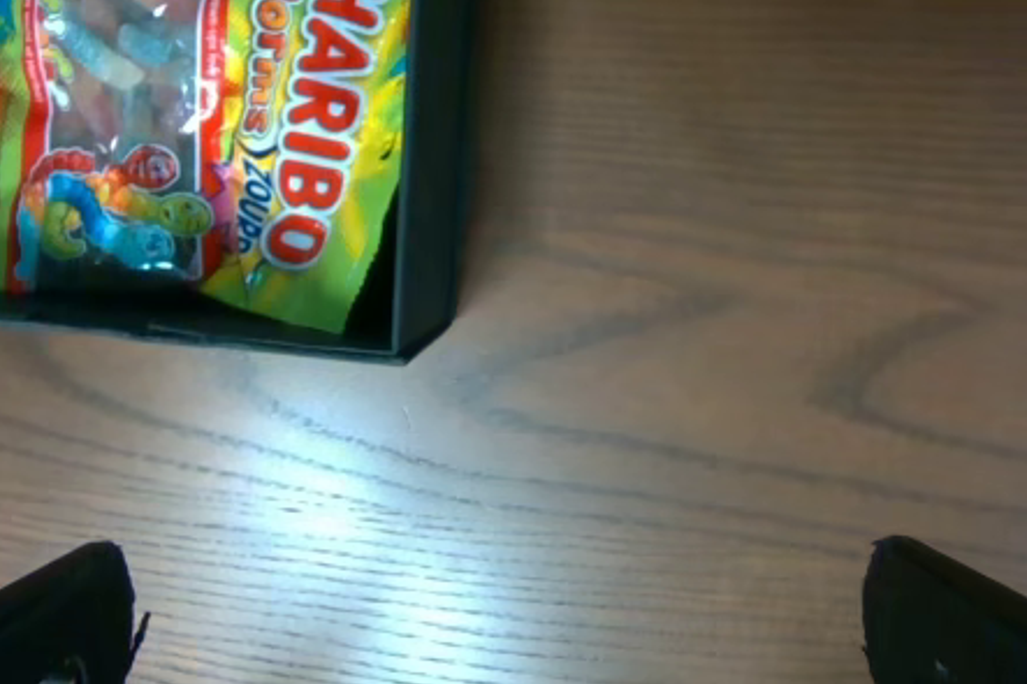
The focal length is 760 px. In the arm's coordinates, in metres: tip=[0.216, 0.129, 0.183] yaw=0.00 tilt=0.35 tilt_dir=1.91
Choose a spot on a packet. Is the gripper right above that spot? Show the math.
Packet: pixel (172, 131)
Spot straight below the gripper: (550, 363)
Offset right in the picture ≈ -0.137 m
Offset up in the picture ≈ 0.086 m
Picture right, in the arm's axes = (cos(yaw), sin(yaw)) = (cos(0.00), sin(0.00)) = (1.000, 0.000)
Picture up, in the arm's axes = (-sin(yaw), cos(yaw)) = (0.000, 1.000)
Move = offset right × picture right + offset up × picture up = -0.137 × (1.000, 0.000) + 0.086 × (0.000, 1.000) = (-0.137, 0.086) m
Target = tip + move = (0.216, 0.129) + (-0.137, 0.086) = (0.079, 0.215) m
Distance to move = √((-0.137)² + 0.086²) = 0.162 m
Lined up (within 0.02 m)? 0.162 ≥ 0.02, so no
